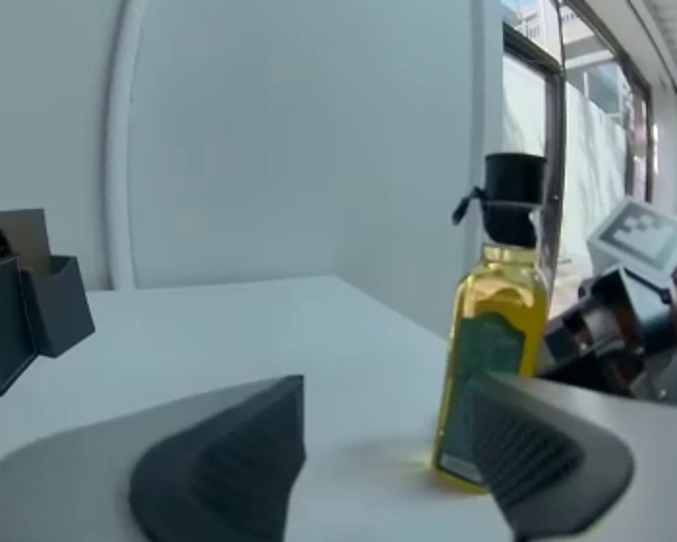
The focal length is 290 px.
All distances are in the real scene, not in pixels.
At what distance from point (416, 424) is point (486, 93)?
0.837 meters

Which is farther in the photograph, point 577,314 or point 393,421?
point 393,421

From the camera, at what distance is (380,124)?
1.995ft

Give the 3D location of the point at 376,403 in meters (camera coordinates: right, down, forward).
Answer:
(0.033, 0.124, 0.260)

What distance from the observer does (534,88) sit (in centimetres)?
109.9

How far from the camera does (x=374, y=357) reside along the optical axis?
1.106 ft

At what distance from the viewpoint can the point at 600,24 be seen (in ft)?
3.840

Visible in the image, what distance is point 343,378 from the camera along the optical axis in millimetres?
298

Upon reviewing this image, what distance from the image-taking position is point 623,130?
5.183 ft

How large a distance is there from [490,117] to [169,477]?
0.915 meters

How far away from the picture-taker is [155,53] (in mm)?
415

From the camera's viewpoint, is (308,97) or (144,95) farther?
(308,97)

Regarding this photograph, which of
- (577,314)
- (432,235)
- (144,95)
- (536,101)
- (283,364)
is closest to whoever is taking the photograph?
(577,314)

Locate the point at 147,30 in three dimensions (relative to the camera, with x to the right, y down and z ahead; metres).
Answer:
(-0.378, -0.439, 0.394)

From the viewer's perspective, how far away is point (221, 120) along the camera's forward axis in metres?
0.497

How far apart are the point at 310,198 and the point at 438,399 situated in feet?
1.522

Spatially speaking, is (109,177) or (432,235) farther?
(432,235)

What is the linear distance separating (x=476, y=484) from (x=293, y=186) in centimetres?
55.7

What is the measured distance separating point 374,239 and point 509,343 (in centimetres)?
55.2

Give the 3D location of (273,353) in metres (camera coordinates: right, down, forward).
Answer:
(-0.077, 0.097, 0.339)

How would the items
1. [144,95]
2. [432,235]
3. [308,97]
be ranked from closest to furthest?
[144,95], [308,97], [432,235]

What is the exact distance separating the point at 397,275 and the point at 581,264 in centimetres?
178.2

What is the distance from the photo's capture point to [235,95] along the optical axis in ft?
1.614
